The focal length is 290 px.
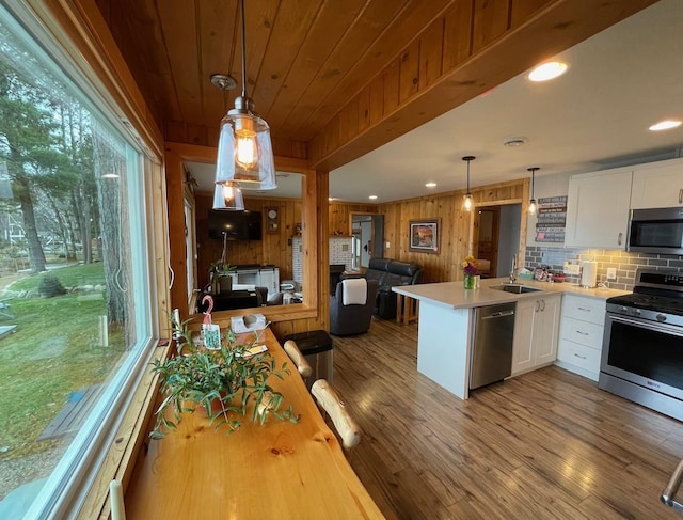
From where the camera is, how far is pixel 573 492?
1757mm

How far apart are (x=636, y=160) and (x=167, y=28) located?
172 inches

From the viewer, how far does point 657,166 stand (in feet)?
9.02

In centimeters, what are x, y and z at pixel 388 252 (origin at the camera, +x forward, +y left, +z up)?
(760, -122, 19)

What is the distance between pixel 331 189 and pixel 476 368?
387 cm

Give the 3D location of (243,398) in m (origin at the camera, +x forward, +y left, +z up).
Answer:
(1.13, 0.38, -0.53)

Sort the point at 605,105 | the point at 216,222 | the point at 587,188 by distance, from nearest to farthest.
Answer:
the point at 605,105 < the point at 587,188 < the point at 216,222

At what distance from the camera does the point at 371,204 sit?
7.71 metres

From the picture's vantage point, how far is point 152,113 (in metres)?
1.71

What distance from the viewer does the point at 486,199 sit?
4852mm

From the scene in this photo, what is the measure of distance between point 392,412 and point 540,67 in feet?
8.51

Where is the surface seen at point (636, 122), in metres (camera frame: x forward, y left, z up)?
(2.16, -2.16, 1.01)

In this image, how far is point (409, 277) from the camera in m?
5.64

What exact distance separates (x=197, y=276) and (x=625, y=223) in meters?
6.43

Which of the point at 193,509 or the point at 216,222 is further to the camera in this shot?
the point at 216,222

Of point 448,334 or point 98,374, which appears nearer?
point 98,374

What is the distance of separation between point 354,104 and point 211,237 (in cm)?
513

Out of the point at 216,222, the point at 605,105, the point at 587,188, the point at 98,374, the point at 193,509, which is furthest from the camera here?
the point at 216,222

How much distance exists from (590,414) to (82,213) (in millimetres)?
3681

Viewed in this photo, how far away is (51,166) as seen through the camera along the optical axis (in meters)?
0.81

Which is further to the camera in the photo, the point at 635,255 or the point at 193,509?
the point at 635,255

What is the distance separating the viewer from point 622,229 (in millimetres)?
3037

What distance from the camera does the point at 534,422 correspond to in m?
2.41
